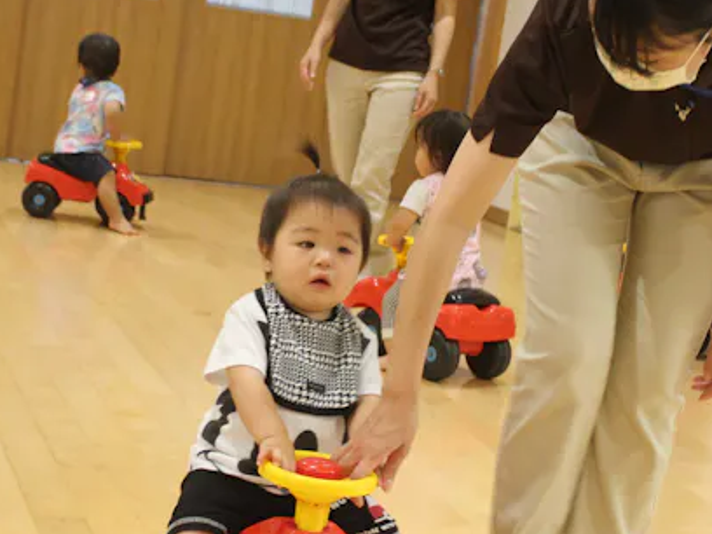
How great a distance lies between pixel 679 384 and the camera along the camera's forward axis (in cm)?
208

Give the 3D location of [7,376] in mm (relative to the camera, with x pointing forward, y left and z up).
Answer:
(3408, 834, -262)

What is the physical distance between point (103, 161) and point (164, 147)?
7.02 feet

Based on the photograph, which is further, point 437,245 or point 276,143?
point 276,143

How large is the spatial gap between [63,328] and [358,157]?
1.17 metres

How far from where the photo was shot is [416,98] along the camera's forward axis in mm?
4560

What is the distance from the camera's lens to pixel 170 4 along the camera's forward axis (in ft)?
26.1

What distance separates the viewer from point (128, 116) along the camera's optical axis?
8041 mm

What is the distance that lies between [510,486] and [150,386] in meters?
1.59

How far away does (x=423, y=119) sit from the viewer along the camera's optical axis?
4.14m

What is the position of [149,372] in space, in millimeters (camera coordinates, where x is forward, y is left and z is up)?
(3638, 527, -269)

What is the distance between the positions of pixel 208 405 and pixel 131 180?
279cm

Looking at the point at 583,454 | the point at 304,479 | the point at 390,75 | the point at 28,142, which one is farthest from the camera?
the point at 28,142

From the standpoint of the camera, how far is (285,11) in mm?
8174

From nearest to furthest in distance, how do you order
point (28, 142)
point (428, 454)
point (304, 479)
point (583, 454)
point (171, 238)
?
point (304, 479) → point (583, 454) → point (428, 454) → point (171, 238) → point (28, 142)

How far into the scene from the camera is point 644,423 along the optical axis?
206cm

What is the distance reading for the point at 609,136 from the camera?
1930 millimetres

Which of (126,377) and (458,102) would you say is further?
(458,102)

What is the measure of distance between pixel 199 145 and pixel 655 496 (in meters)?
6.28

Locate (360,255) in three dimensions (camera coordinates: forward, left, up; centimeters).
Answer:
(208, -1, 2)

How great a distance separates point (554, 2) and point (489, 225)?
6.28 metres

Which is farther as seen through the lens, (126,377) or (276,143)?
(276,143)

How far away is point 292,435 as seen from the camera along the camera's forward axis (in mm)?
1998
